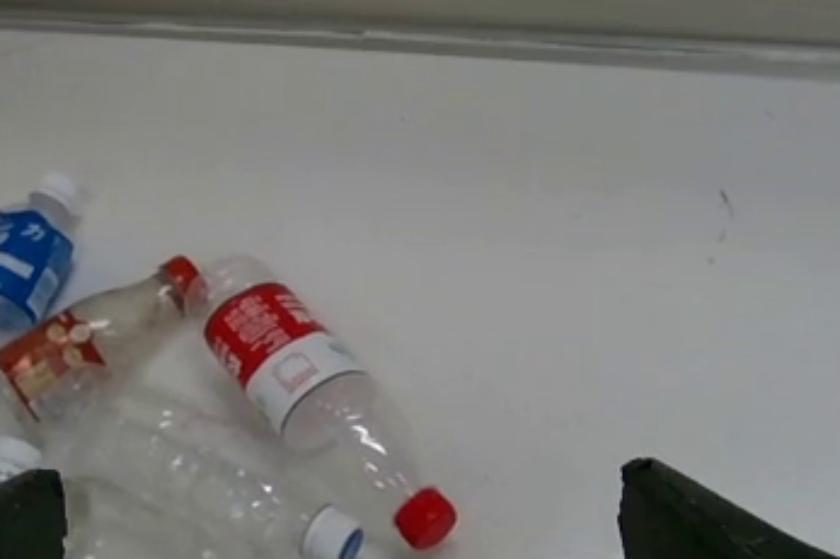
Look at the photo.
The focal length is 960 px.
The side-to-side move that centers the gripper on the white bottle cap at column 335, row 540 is 1.5 centimeters left.
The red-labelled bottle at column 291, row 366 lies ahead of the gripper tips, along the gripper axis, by 26.7 centimeters.
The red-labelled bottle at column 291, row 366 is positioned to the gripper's left.
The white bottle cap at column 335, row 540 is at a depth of 50.5 centimeters.
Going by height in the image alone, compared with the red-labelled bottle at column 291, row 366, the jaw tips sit lower.
